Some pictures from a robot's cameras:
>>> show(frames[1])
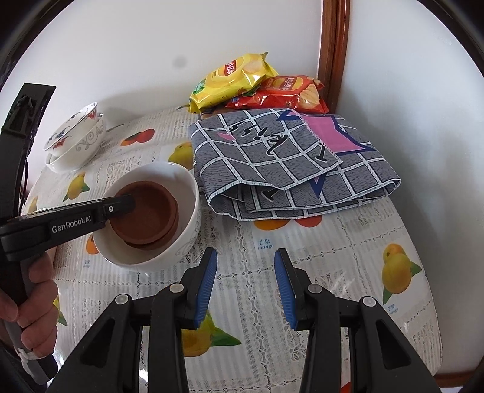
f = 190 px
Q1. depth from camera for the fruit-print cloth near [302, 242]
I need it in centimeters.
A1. 19.4

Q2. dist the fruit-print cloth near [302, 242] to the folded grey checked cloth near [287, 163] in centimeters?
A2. 9.8

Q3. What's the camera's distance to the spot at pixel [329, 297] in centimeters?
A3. 6.9

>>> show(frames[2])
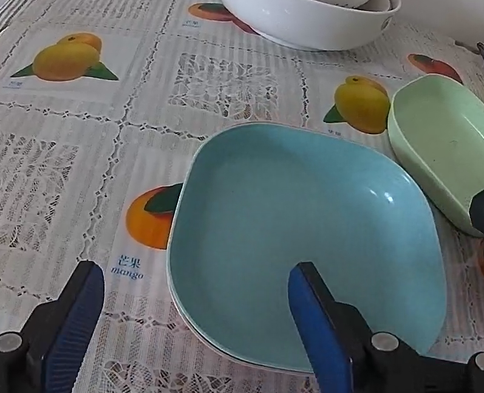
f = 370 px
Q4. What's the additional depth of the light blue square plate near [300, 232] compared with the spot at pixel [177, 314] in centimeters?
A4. 3.3

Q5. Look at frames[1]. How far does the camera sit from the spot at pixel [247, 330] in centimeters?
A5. 14.5

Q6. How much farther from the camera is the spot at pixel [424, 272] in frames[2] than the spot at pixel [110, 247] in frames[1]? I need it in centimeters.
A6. 4.1

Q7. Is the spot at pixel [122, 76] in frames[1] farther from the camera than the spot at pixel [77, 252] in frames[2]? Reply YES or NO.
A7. YES.

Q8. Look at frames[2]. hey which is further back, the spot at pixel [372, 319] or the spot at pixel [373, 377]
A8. spot at pixel [372, 319]

